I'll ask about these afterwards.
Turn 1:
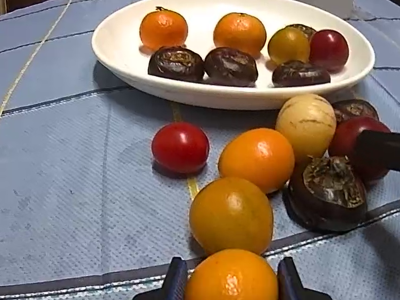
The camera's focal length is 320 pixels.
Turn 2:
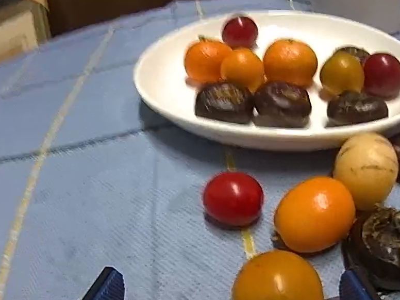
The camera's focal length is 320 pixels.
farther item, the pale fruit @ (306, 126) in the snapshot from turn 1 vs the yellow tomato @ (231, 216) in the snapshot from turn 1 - The pale fruit.
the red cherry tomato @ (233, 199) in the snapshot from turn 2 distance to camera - 0.159 meters.
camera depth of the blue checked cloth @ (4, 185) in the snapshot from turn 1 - 0.170 meters.
